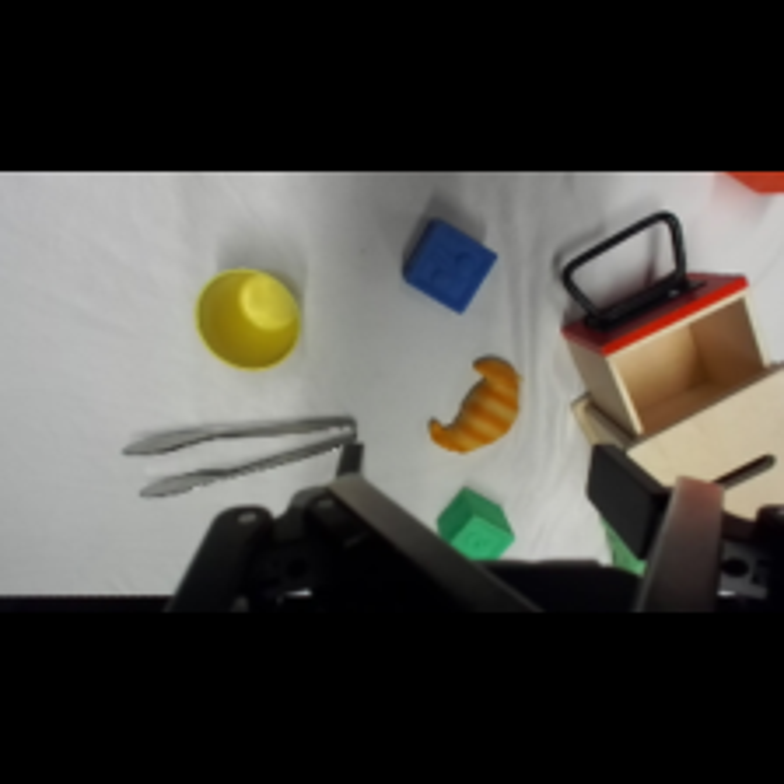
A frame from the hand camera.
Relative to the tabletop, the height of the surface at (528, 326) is 0.000 m.
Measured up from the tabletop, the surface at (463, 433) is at 0.022 m.
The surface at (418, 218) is 0.000 m above the tabletop.
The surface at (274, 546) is 0.332 m above the tabletop.
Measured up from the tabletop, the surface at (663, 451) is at 0.100 m.
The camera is 0.414 m above the tabletop.
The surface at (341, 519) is 0.330 m above the tabletop.
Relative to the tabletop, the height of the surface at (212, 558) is 0.343 m.
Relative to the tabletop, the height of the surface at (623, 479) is 0.308 m.
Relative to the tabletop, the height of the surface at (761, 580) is 0.340 m.
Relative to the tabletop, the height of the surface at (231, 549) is 0.340 m.
